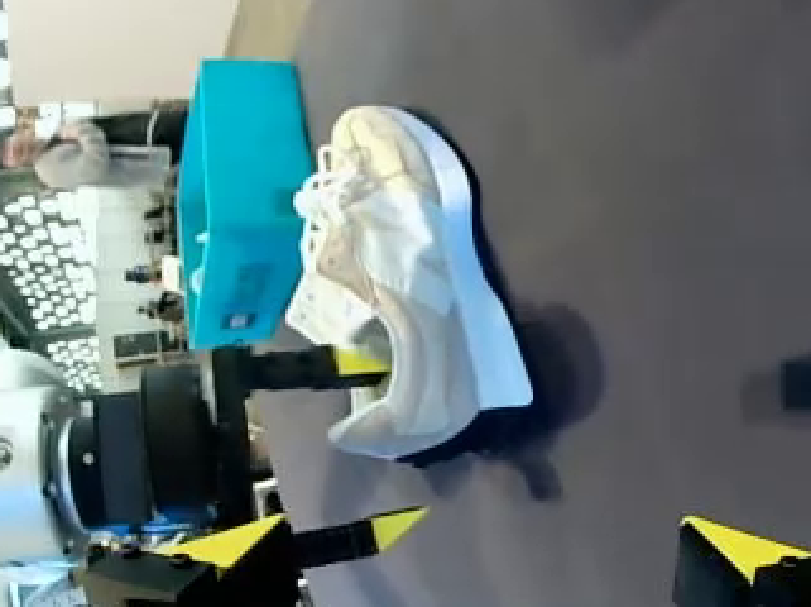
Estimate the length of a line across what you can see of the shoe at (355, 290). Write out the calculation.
True size ~ 14.3 cm
Edge pixels: (286, 311), (479, 253)
Size in pixels = sqrt((479 - 286)**2 + (311 - 253)**2) = 202 px
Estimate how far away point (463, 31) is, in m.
0.355
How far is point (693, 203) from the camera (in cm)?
23.4
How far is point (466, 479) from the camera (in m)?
0.417
